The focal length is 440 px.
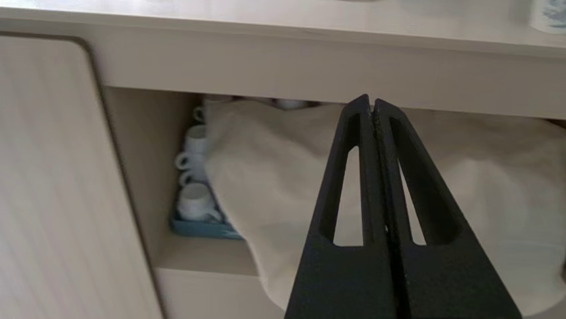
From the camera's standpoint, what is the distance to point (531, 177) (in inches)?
30.14

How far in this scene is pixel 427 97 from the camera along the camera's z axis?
0.56 meters

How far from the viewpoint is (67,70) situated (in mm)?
600

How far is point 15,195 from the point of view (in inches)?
30.31

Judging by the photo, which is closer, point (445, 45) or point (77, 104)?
point (445, 45)

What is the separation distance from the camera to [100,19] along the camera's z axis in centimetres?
55.7

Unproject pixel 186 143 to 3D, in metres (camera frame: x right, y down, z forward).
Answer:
(-0.191, -0.034, 0.919)

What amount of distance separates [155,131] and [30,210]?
236 millimetres

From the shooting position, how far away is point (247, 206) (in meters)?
0.84

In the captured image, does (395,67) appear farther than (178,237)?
No

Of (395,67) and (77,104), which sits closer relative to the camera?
(395,67)

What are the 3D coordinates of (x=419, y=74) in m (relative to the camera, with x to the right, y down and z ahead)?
(0.174, -0.108, 0.541)

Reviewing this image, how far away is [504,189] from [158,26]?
2.059ft

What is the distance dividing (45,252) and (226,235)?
318 millimetres

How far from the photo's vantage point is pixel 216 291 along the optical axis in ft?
2.92

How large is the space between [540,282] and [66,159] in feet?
2.74

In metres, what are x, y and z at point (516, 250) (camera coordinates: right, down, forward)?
(0.437, 0.171, 0.790)

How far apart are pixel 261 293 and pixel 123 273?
0.839 ft

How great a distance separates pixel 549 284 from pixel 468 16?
533 mm

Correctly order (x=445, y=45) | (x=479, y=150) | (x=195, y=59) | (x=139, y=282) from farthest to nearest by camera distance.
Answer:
(x=139, y=282) → (x=479, y=150) → (x=195, y=59) → (x=445, y=45)

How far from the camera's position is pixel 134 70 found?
60.3 cm

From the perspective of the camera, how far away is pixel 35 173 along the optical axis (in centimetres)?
73.1

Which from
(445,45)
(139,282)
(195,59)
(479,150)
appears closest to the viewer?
(445,45)
